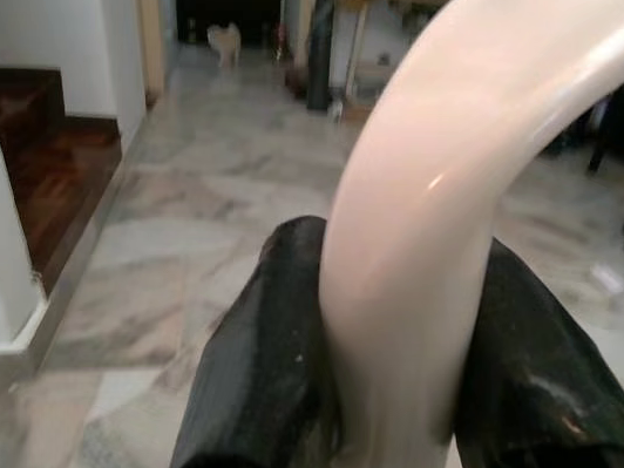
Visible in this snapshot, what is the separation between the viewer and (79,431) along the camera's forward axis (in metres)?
0.943

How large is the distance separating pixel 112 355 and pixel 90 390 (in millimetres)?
102

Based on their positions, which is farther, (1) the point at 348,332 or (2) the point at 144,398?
(2) the point at 144,398

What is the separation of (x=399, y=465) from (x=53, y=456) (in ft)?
3.403

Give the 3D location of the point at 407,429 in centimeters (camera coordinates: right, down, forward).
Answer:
(1.4, 2.8, 6.8)

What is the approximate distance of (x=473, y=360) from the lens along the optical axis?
63 mm

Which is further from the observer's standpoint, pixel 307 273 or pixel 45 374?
pixel 45 374

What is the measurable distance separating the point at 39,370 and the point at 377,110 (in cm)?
121.5

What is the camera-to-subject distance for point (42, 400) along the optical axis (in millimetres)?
992

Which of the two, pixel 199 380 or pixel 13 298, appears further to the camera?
pixel 13 298

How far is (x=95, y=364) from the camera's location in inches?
42.82

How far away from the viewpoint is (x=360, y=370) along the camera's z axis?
63 mm

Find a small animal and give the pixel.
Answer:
(223, 39)

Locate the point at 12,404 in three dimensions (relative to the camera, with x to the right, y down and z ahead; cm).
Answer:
(-62.1, 35.2, 98.0)

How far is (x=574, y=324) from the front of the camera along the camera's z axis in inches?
2.49

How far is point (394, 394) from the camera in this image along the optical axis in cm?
6.4

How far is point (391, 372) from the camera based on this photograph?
62mm
